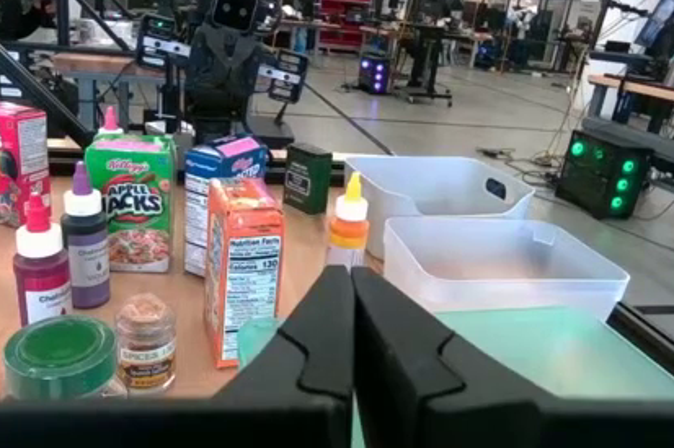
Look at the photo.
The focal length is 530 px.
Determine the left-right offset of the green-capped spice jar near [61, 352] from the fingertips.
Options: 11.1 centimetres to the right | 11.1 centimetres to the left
11.1 centimetres to the left
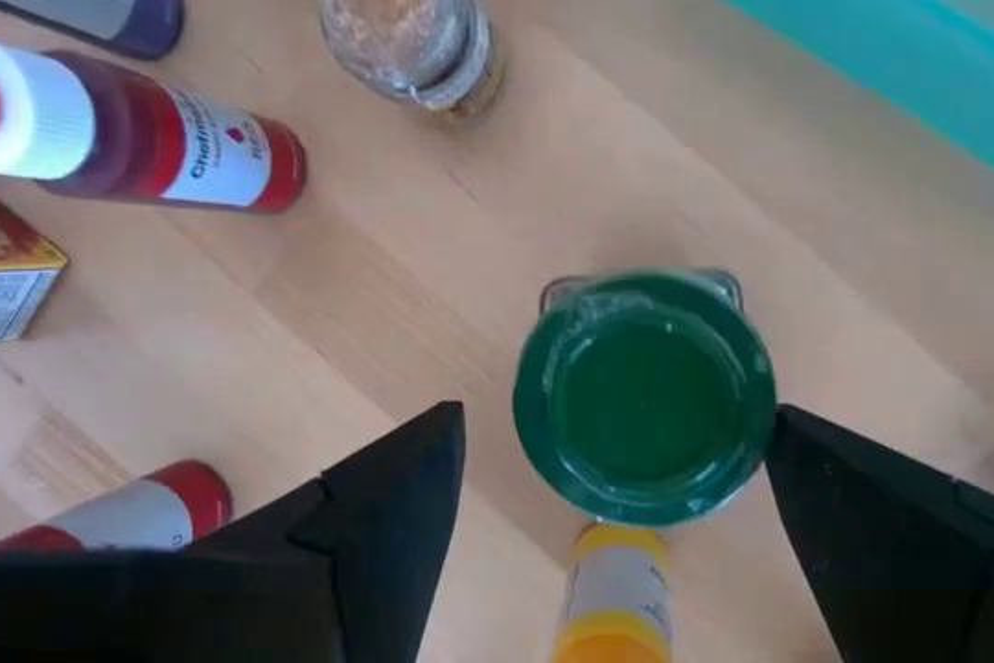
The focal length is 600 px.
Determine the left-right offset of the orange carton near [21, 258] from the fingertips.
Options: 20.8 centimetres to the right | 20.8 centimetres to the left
20.8 centimetres to the left
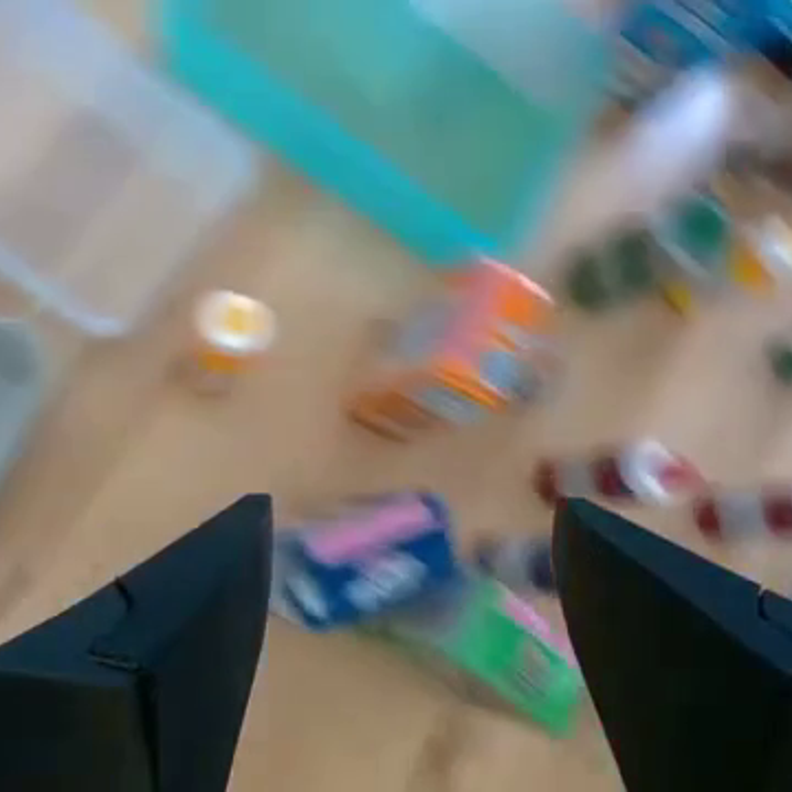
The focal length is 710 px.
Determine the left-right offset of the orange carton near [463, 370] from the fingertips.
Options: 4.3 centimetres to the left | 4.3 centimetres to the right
4.3 centimetres to the right
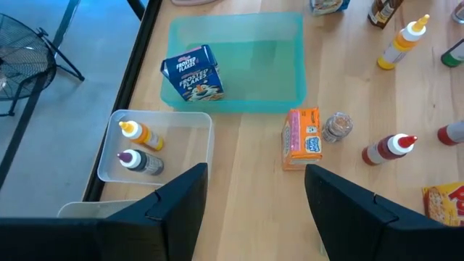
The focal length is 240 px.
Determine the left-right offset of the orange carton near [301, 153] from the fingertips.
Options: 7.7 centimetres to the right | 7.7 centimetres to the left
7.7 centimetres to the right
